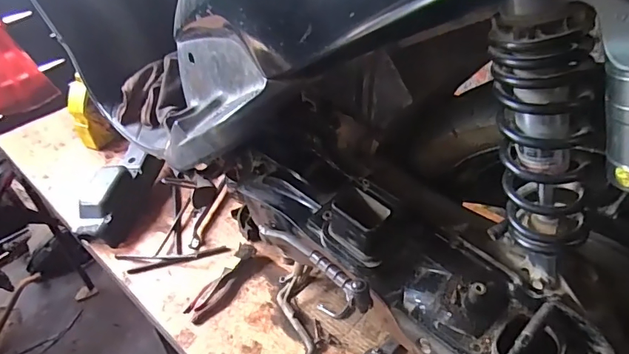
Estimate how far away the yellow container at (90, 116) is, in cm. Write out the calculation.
Edges: (69, 83), (107, 145)
Actual size ≈ 19.1 cm
Size in the image = √((107 − 69)² + (145 − 83)²) = 73 px
Focal length ≈ 460 px
Depth = focal length × actual size ÷ size in the image = 460 × 19.1 ÷ 73 = 120.4 cm
